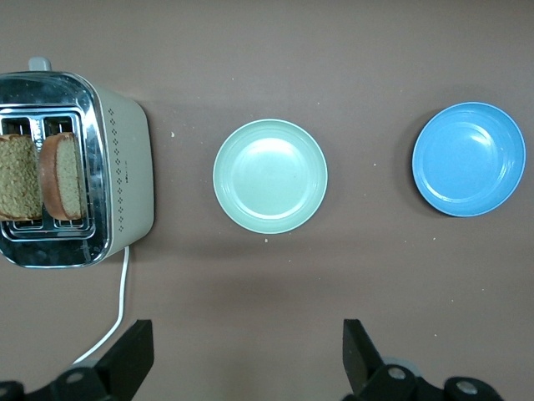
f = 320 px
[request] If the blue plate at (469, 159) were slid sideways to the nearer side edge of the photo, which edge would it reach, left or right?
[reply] right
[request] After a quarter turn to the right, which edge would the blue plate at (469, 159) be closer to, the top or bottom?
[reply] bottom
